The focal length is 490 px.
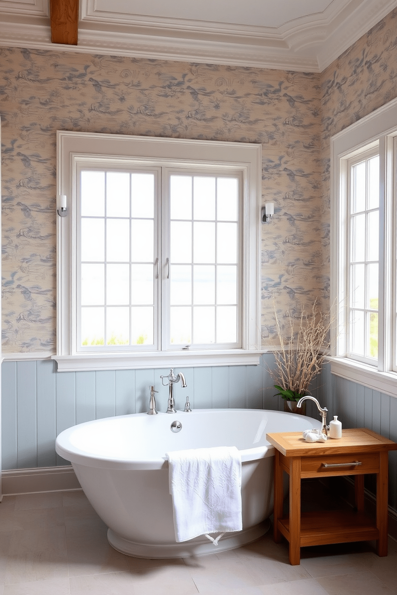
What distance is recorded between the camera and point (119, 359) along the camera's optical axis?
332cm

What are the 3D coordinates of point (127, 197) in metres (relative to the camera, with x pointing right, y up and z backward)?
(-0.49, 0.69, -3.43)

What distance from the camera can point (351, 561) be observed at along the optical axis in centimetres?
244

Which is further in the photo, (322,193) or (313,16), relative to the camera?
(322,193)

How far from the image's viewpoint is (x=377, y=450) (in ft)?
8.09

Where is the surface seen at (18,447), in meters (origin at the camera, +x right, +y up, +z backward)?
(-1.17, -0.98, -3.22)

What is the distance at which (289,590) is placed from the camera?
2213 millimetres

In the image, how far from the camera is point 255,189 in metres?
3.54

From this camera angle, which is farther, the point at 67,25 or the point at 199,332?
the point at 199,332

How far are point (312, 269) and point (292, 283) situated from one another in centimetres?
18

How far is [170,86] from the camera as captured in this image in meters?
3.38

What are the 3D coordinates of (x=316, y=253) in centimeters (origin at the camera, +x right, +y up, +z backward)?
(88, 32, -366)

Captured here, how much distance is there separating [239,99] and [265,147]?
1.23ft

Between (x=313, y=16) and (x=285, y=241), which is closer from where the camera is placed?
(x=313, y=16)

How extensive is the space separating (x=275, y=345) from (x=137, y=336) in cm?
101

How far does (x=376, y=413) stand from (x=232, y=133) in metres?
2.09

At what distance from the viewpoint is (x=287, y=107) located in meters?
3.57

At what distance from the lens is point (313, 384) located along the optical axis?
11.9 feet

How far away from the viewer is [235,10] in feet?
9.91

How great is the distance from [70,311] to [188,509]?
153cm

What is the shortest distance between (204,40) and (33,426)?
279cm
